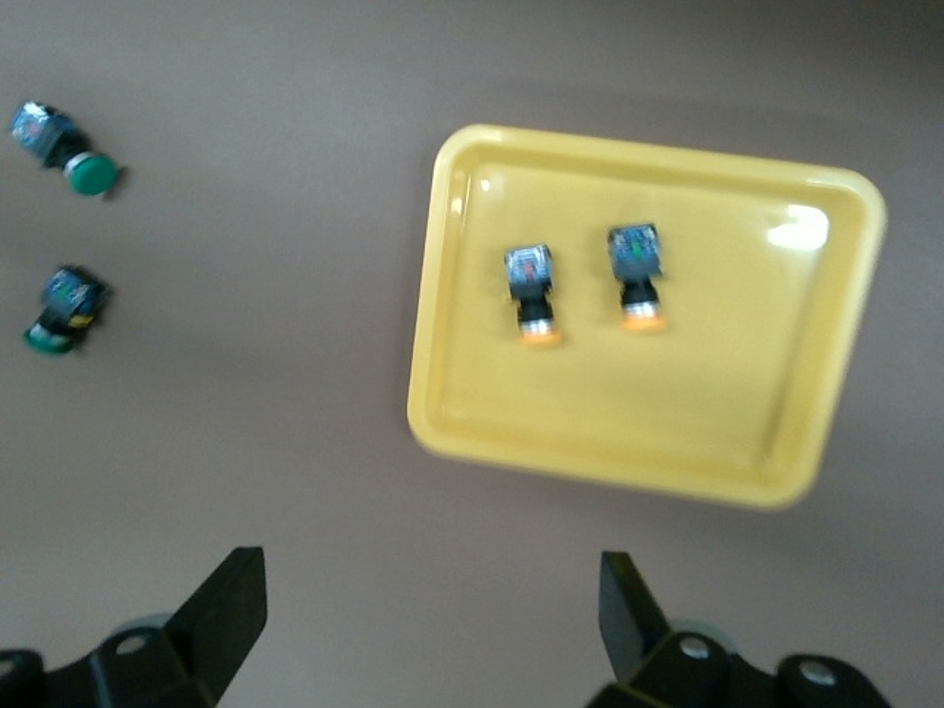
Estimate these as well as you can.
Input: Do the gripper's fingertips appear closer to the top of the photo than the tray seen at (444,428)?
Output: No.
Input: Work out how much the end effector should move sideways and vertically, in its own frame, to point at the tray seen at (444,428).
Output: 0.013 metres left, 0.040 metres down.
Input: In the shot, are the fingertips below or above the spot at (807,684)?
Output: Above.
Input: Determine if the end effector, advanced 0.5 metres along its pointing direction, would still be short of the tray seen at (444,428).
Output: No.
